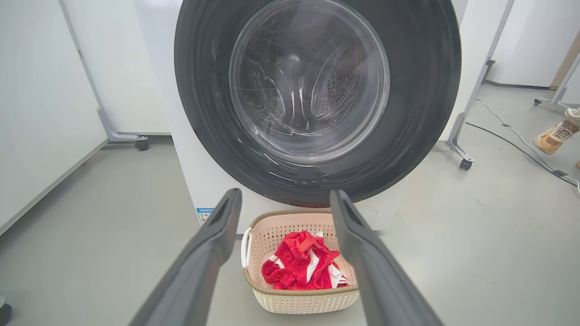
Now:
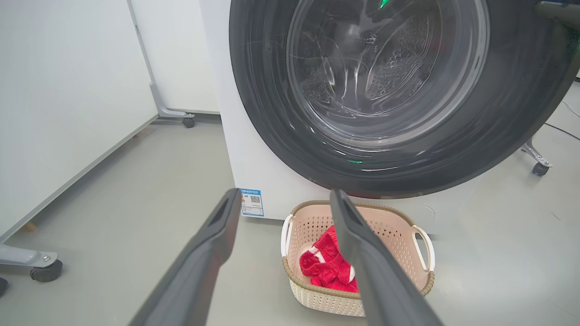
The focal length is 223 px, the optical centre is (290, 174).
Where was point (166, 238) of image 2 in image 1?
[125, 267]
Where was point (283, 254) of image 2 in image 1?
[244, 265]
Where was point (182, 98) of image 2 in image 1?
[134, 120]
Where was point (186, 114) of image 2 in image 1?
[138, 137]
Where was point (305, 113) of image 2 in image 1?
[253, 134]
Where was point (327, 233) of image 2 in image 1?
[284, 241]
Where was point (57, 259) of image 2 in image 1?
[5, 303]
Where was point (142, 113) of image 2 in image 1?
[90, 140]
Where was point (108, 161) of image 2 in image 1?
[54, 193]
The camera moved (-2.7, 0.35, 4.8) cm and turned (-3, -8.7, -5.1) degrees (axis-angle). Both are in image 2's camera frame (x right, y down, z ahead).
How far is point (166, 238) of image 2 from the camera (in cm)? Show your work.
In image 1: (125, 267)
Lens distortion: small
With the camera's turn undone = (125, 267) rotated by (3, 8.7, 5.1) degrees = (169, 234)
Parallax in y = 234 - 238 = -4 px, too small to triangulate
Estimated depth ~ 61.9 cm
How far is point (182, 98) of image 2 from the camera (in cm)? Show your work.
In image 1: (134, 120)
Lens distortion: small
With the camera's turn undone = (134, 120) rotated by (3, 8.7, 5.1) degrees = (183, 101)
Parallax in y = 101 - 98 = 3 px, too small to triangulate
Estimated depth ~ 113.8 cm
